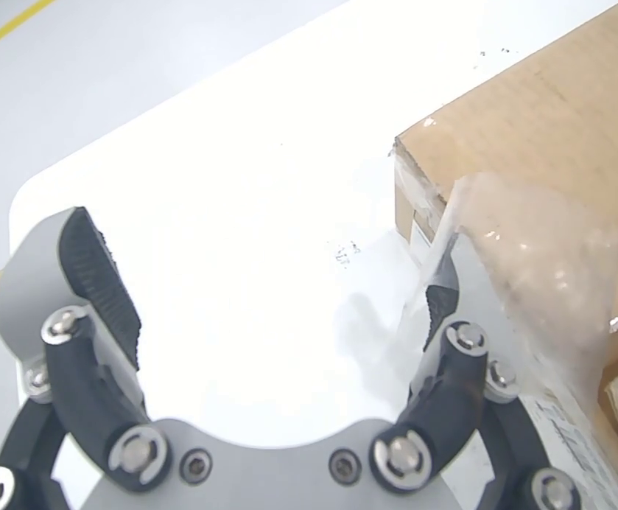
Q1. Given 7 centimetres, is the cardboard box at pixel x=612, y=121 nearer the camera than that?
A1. No.

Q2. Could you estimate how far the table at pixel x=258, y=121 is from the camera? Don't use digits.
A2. Thirty-nine centimetres.

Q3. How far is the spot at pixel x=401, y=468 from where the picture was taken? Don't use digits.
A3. Six centimetres.

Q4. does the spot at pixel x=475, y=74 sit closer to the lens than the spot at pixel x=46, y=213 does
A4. Yes.

